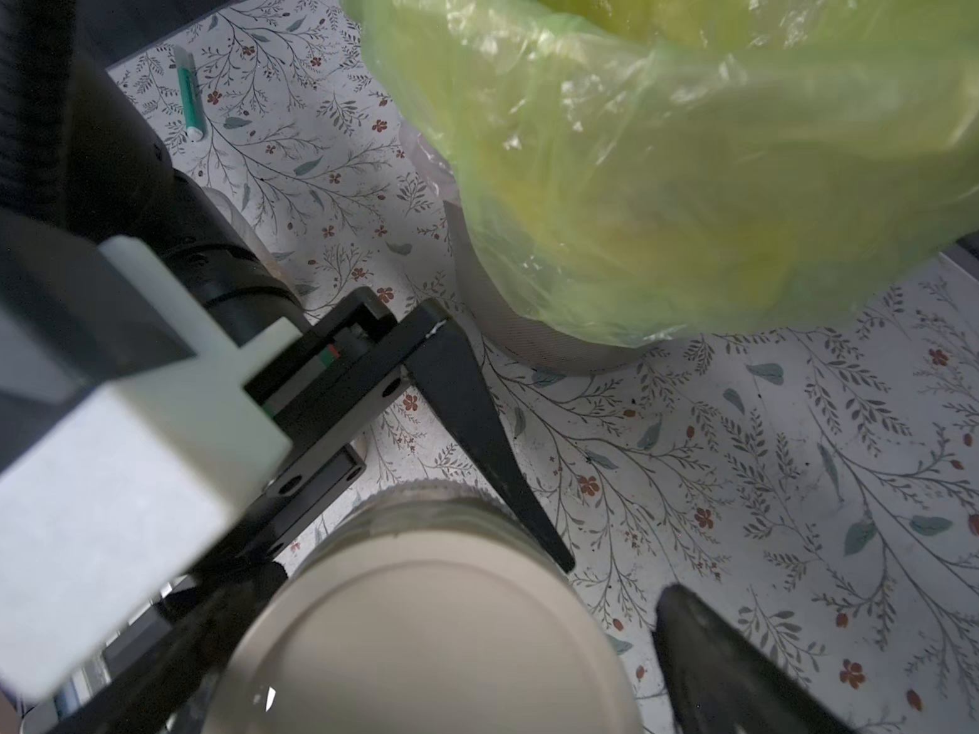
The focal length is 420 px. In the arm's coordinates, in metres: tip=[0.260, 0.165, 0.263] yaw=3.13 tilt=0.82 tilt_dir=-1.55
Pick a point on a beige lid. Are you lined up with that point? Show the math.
Beige lid: pixel (512, 682)
Spot straight below the gripper: (461, 610)
Offset right in the picture ≈ 0.011 m
Offset up in the picture ≈ -0.010 m
Picture right, in the arm's axes = (cos(yaw), sin(yaw)) = (cos(3.13), sin(3.13)) = (-1.000, 0.012)
Picture up, in the arm's axes = (-sin(yaw), cos(yaw)) = (-0.012, -1.000)
Move = offset right * picture right + offset up * picture up = 0.011 * (-1.000, 0.012) + (-0.010) * (-0.012, -1.000) = (-0.011, 0.010) m
New position = tip + move = (0.260, 0.165) + (-0.011, 0.010) = (0.249, 0.175) m
Length of the move = sqrt((-0.011)^2 + 0.010^2) = 0.015 m
Lined up (within 0.02 m)? 0.015 < 0.02, so yes
